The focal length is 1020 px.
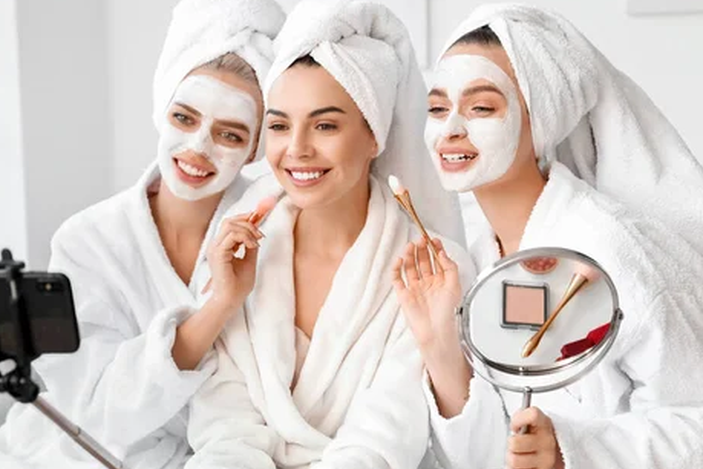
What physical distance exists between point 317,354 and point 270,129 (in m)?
0.31

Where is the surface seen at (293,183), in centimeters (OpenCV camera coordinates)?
(-8, -7, 133)

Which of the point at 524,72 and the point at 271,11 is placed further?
the point at 271,11

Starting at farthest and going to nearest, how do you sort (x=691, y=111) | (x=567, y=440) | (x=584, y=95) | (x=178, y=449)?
(x=691, y=111) > (x=178, y=449) > (x=584, y=95) > (x=567, y=440)

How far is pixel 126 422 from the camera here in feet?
4.36

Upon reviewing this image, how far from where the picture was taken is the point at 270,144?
135cm

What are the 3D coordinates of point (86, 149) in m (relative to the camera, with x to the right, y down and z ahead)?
(-0.70, -0.22, 2.69)

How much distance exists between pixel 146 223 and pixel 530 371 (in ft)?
2.36

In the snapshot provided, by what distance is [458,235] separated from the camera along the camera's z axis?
144 centimetres

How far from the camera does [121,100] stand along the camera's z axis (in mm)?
2873

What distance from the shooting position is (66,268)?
147 centimetres

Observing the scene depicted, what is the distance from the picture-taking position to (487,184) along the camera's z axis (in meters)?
1.27

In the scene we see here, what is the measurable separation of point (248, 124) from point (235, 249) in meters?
0.20

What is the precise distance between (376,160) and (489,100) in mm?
271

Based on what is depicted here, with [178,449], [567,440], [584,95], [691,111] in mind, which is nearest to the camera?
[567,440]

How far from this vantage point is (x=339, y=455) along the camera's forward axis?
4.12 feet

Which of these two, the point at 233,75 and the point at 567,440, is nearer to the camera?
the point at 567,440

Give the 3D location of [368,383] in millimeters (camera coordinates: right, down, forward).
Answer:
(22, 196, 1344)

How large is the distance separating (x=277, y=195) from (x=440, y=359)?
1.19 feet

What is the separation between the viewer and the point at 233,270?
1.35m

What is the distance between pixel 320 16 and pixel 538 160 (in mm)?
333

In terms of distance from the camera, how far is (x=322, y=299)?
4.61 feet
